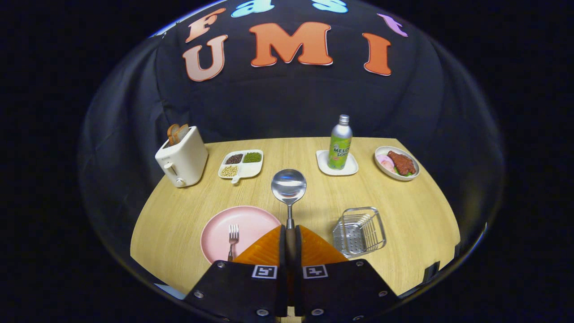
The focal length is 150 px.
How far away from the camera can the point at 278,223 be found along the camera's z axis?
299mm

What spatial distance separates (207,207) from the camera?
0.363m

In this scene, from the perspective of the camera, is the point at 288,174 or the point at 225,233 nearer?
the point at 288,174

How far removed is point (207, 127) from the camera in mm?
770

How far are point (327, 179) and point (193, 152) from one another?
0.461 metres

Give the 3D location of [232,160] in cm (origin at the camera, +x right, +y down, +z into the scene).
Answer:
(-22.0, -2.8, 51.8)

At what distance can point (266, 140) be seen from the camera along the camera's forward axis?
675 millimetres

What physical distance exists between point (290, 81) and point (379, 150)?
19.66 inches

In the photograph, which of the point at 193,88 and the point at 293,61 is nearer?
the point at 293,61

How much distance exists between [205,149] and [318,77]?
609 millimetres

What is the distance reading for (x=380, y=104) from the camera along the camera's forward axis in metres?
0.569

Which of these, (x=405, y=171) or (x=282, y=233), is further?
(x=405, y=171)

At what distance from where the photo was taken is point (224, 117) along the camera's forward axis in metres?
0.710

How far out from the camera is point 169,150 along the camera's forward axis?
1.109ft

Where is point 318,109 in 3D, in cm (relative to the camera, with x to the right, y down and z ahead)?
(13.1, -31.6, 63.9)

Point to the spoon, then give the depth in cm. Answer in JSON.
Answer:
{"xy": [288, 186], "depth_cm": 16.7}

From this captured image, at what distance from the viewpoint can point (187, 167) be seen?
0.392m

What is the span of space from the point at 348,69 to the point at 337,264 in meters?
0.720
